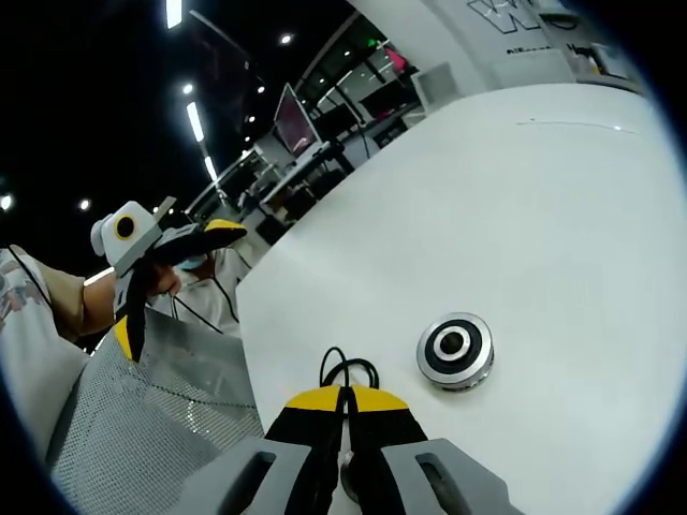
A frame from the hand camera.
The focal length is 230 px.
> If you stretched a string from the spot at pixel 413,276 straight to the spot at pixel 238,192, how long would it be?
349.4 cm
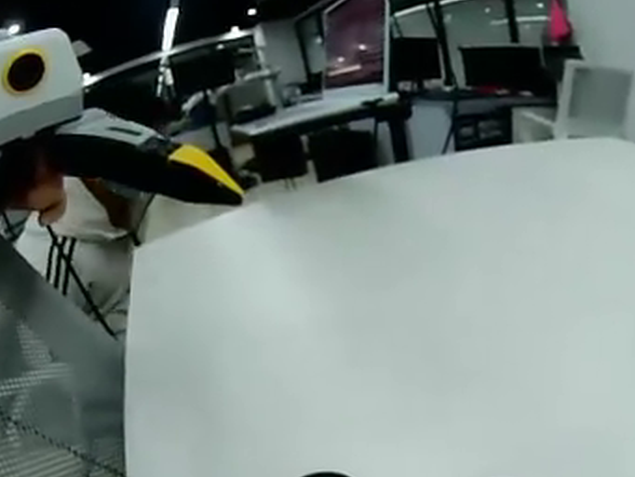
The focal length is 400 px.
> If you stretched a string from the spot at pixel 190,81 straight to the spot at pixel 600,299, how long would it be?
349.9 cm
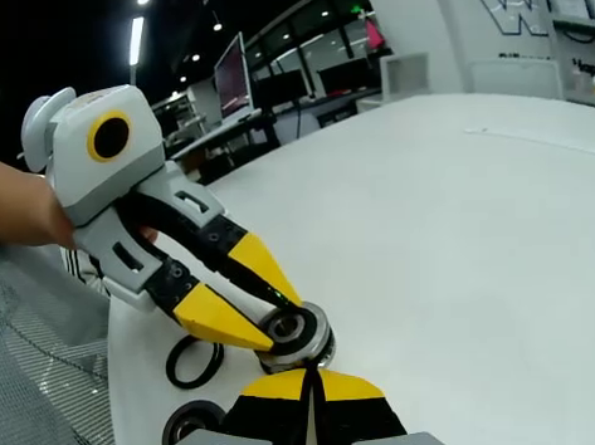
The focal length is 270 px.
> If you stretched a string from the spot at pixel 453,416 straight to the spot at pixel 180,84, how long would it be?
530.2 cm
